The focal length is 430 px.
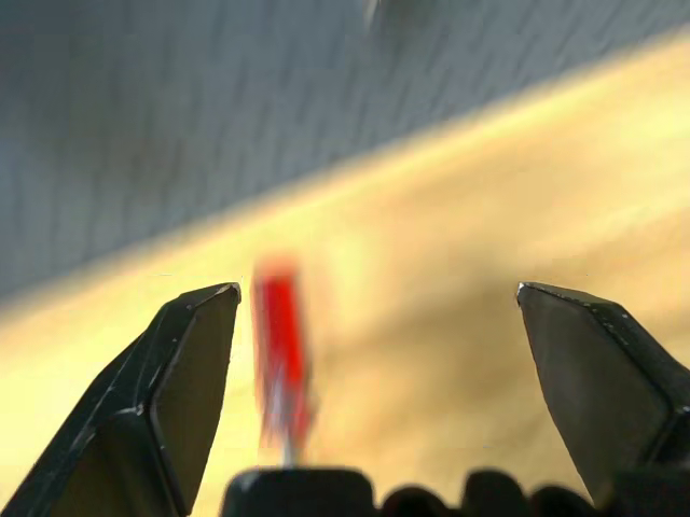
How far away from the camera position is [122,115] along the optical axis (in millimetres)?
200

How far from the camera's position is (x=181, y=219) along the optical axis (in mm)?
268

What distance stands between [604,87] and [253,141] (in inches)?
8.42

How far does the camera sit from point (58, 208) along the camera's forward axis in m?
0.238

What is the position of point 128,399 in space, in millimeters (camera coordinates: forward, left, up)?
(61, 31, -20)

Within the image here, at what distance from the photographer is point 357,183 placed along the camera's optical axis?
27.6 centimetres

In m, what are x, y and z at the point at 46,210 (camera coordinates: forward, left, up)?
(0.238, 0.168, 0.028)

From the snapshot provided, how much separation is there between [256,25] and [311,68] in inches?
1.32

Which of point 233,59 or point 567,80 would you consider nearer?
point 233,59

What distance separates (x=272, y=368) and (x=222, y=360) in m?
0.130

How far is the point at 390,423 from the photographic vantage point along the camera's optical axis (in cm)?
20.4

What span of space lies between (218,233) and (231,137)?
0.248 feet

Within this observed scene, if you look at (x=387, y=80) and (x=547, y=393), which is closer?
(x=547, y=393)

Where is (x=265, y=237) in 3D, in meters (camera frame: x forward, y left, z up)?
(0.272, 0.050, 0.015)

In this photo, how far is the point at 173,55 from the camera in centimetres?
18.3

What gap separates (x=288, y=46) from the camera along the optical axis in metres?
0.194

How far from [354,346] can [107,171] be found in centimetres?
16.1

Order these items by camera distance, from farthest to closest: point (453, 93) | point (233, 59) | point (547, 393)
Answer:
point (453, 93) > point (233, 59) > point (547, 393)

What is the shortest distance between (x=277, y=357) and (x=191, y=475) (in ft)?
0.482

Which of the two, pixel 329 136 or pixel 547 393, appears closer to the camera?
pixel 547 393

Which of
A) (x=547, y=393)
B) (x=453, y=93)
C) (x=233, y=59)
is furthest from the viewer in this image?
(x=453, y=93)

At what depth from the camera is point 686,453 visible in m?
0.061

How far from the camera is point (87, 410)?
60 millimetres
